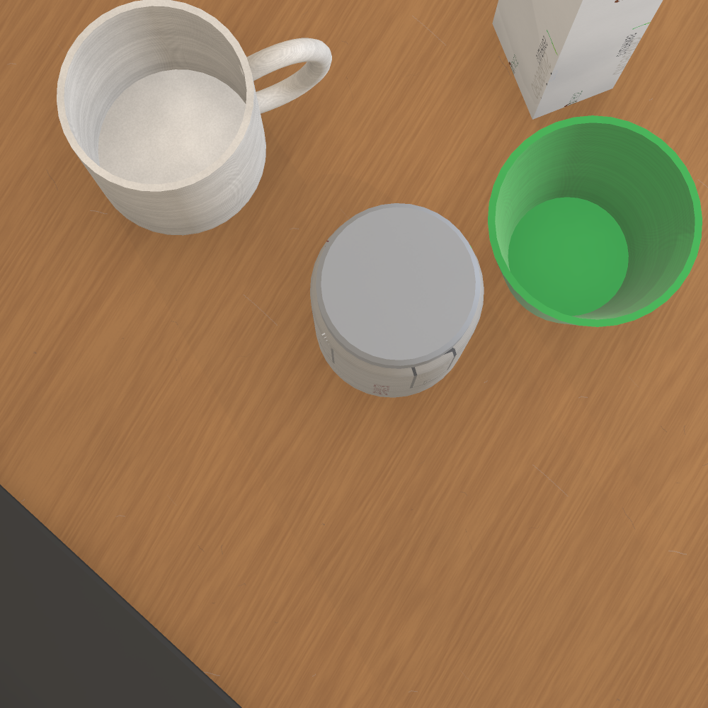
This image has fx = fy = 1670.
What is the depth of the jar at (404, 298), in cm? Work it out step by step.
Physical size ≈ 6.9 cm
Opposite edges: (312, 310), (484, 289)
Size in pixels = √((484 − 312)² + (310 − 289)²) = 173 px
Distance from the camera = focal length × physical size ÷ size in pixels = 1670 × 6.9 ÷ 173 = 66.6 cm
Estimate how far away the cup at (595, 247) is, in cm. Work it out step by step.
Physical size ≈ 8.7 cm
Opposite edges: (595, 115), (595, 326)
Size in pixels = 326 − 115 = 211 px
Distance from the camera = focal length × physical size ÷ size in pixels = 1670 × 8.7 ÷ 211 = 68.9 cm
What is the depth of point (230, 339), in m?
0.762
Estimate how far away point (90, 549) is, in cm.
75.1
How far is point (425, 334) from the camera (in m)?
0.645
